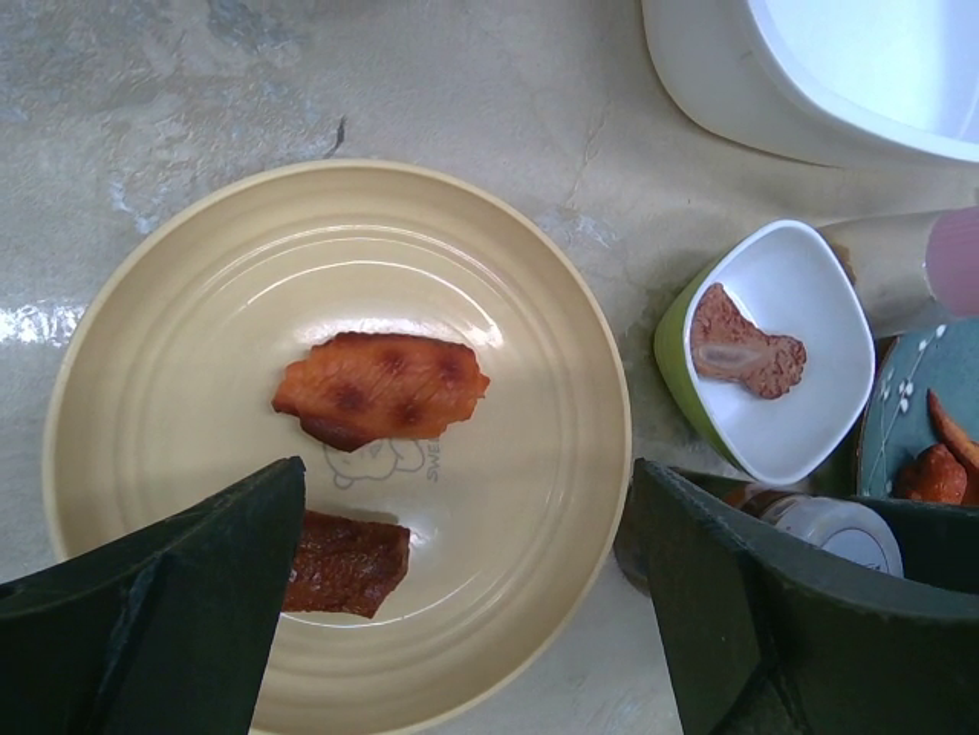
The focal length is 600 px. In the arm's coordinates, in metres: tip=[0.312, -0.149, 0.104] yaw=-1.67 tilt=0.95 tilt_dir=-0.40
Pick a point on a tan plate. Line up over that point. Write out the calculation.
Tan plate: at (505, 461)
Spot straight below the gripper: (387, 446)
Gap right in the picture ≈ 0.051 m
Gap up in the picture ≈ -0.008 m
Picture right, in the arm's axes = (cos(yaw), sin(yaw)) = (cos(-1.67), sin(-1.67)) = (-0.099, -0.995)
Picture up, in the arm's axes = (-sin(yaw), cos(yaw)) = (0.995, -0.099)
Move = gap right * picture right + gap up * picture up = 0.051 * (-0.099, -0.995) + (-0.008) * (0.995, -0.099) = (-0.013, -0.050) m
New position = tip + move = (0.312, -0.149) + (-0.013, -0.050) = (0.299, -0.199) m
Distance to move = sqrt((-0.013)^2 + (-0.050)^2) = 0.052 m
Lined up already (within 0.02 m)? 0.052 >= 0.02, so no
